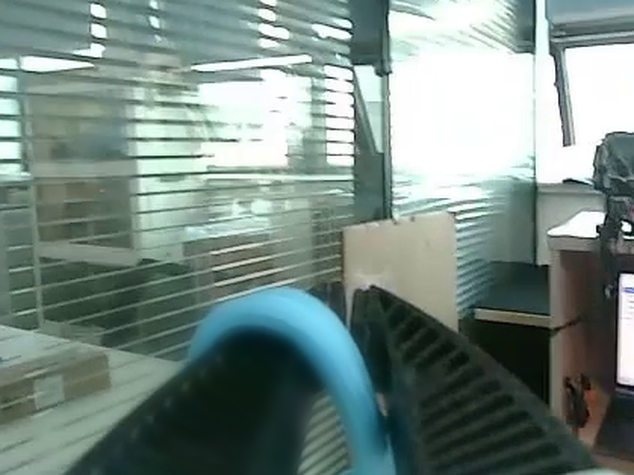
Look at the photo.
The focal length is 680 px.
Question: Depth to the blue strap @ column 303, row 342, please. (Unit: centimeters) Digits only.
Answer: 11.6

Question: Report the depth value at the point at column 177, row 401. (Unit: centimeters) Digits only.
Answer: 10.1

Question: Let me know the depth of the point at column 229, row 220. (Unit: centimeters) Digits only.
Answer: 104.1

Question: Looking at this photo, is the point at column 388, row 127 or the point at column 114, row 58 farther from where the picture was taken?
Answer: point at column 388, row 127

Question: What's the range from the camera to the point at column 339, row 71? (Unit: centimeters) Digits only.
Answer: 125.9

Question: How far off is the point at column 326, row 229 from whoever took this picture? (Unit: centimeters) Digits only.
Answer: 124.5

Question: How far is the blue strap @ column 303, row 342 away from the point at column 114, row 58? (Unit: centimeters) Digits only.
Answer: 81.4

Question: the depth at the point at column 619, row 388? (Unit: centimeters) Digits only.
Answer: 136.4

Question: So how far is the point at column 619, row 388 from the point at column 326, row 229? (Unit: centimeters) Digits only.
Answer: 69.4

